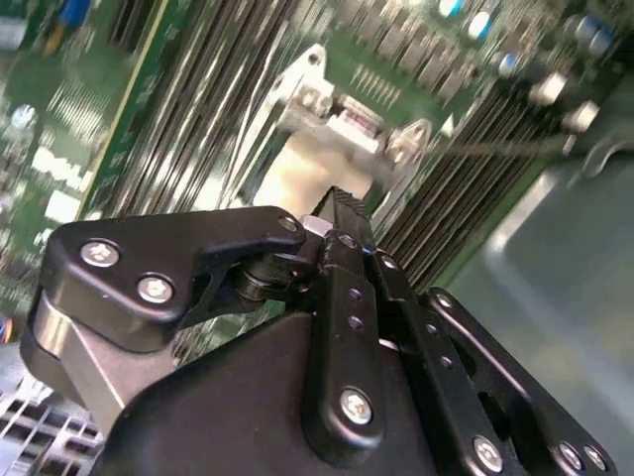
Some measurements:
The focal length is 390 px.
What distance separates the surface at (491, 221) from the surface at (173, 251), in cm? 16.6 centimeters
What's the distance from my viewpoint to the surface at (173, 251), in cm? 8.2 centimeters
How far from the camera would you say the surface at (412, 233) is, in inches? 7.7 inches
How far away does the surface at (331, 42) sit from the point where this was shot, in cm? 16.0 centimeters
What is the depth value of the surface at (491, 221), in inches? 7.8 inches
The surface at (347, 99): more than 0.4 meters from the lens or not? no
